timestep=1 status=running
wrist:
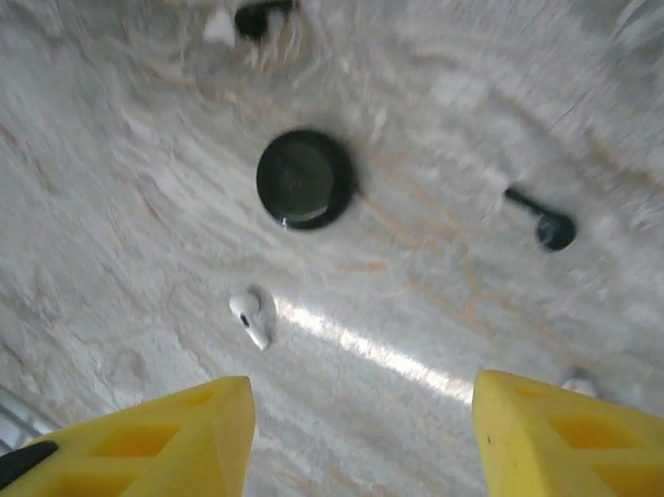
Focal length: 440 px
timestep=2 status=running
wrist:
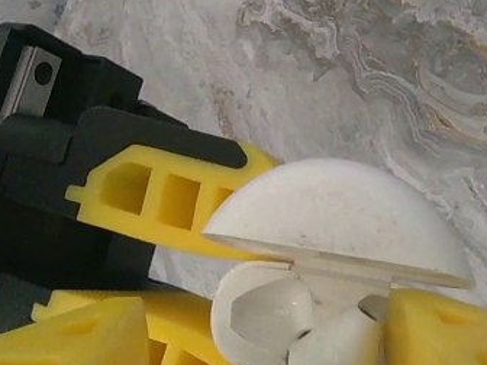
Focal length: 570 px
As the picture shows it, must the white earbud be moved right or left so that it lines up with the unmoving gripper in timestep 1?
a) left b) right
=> b) right
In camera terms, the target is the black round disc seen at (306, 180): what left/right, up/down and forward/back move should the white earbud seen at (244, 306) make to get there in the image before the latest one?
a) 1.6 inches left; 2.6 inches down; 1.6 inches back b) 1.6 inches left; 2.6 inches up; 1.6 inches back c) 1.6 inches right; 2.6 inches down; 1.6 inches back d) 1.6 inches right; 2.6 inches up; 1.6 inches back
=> d) 1.6 inches right; 2.6 inches up; 1.6 inches back
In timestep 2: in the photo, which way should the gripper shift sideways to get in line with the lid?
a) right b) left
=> a) right
